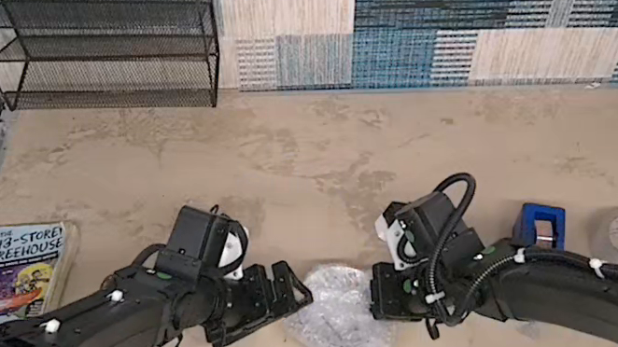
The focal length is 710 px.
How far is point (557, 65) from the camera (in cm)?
125.2
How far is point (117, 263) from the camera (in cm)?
103.3
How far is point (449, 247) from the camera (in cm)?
75.9
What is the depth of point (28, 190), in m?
1.128
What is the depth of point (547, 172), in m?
1.126
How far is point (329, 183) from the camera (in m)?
1.114
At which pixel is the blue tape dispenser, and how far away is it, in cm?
(527, 215), 99.9 cm
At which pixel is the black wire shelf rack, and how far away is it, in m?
(65, 1), 1.121 m
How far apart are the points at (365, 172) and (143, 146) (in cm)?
36.6
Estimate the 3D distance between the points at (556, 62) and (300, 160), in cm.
49.0
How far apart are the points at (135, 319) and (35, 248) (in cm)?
45.5
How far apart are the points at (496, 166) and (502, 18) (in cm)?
24.8
